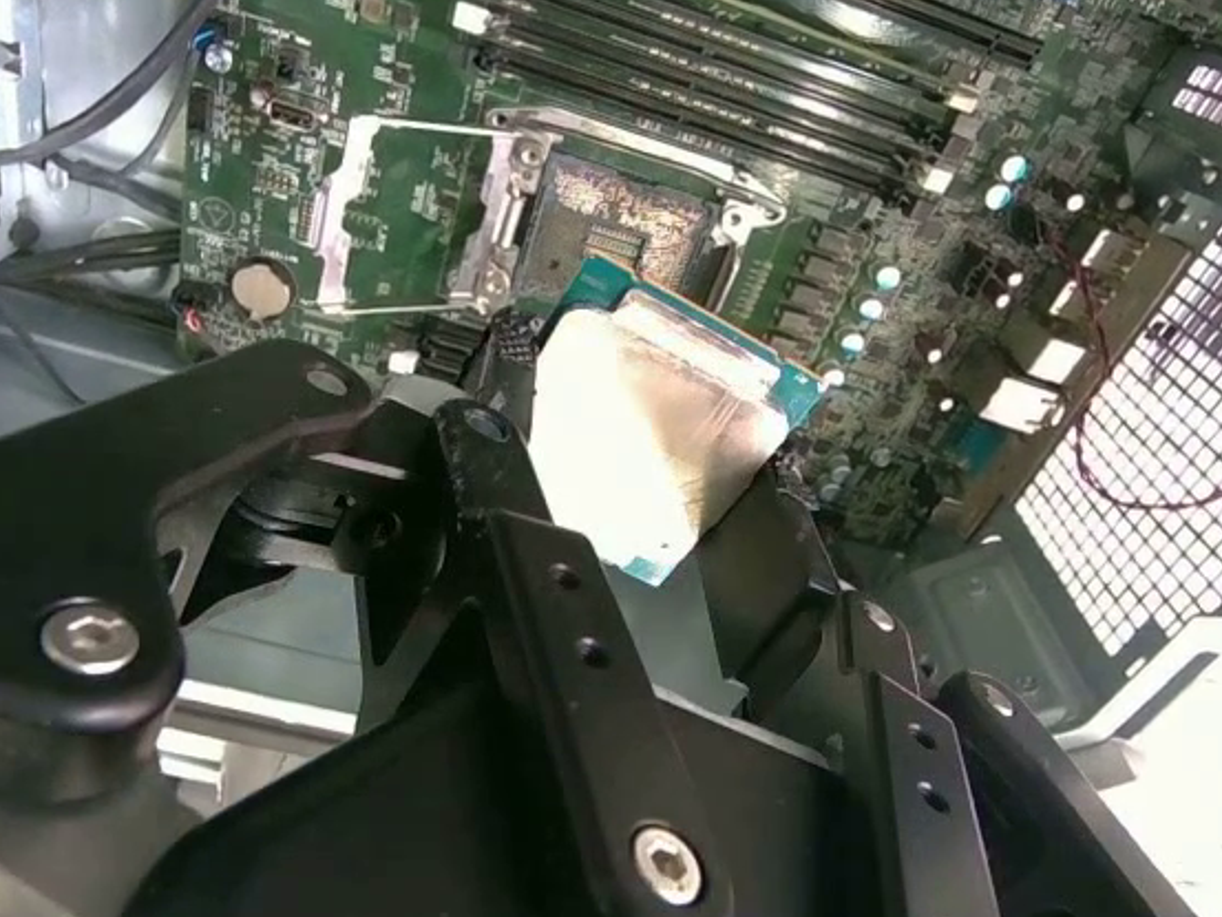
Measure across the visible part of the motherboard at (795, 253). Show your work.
Actual span ~ 32.1 cm
Opposite edges: (184, 253), (1143, 253)
Apparent span = 1143 - 184 = 959 px
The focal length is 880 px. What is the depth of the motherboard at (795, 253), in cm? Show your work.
Distance = focal length * actual span / apparent span = 880 * 32.1 / 959 = 29.5 cm
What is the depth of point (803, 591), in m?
0.125
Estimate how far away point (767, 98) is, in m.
0.270
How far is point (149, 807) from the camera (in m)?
0.063
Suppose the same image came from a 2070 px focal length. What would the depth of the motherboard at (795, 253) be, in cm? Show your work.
Distance = focal length * actual span / apparent span = 2070 * 32.1 / 959 = 69.3 cm
